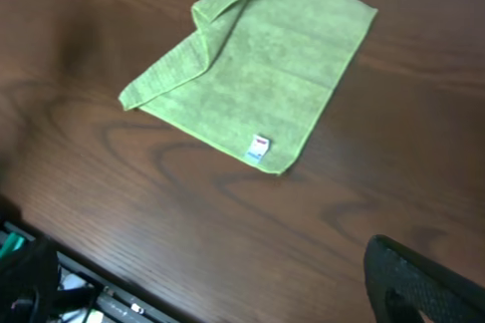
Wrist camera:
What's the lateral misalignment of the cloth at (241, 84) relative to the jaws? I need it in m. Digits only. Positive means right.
0.048
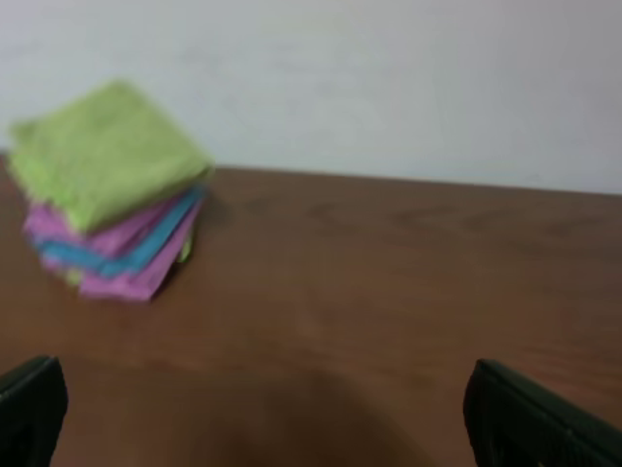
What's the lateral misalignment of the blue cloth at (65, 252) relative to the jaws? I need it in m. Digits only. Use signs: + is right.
-0.179
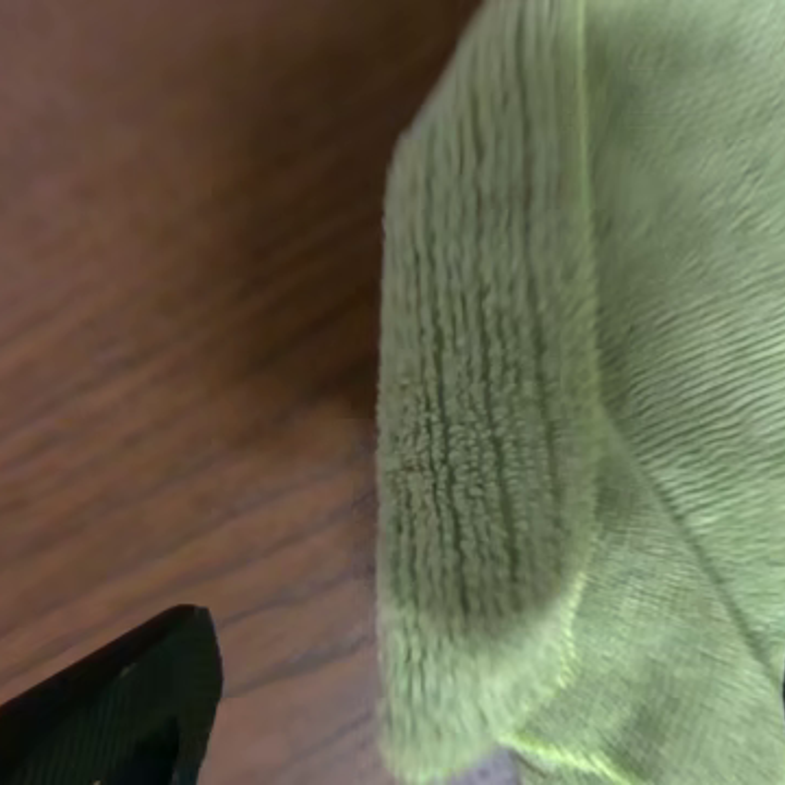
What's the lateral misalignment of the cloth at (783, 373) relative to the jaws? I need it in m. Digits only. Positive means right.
0.059
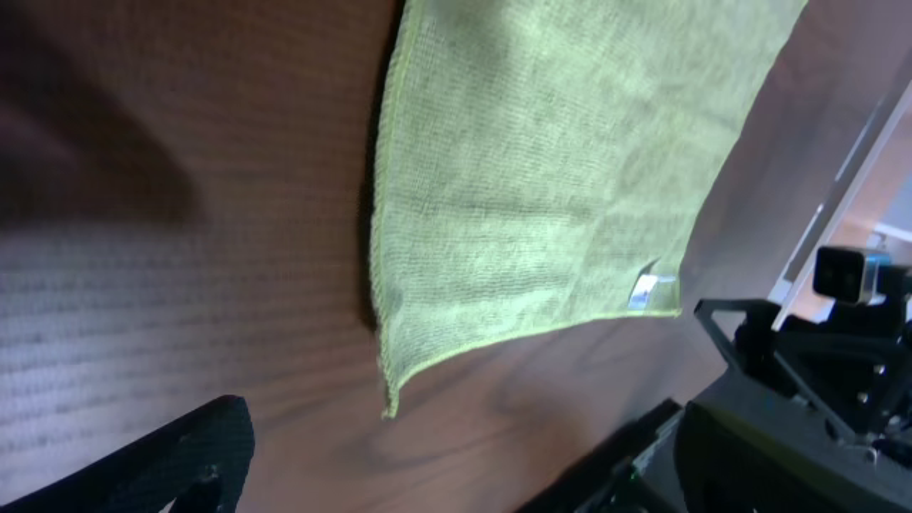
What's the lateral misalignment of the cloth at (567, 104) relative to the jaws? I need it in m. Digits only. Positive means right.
0.044
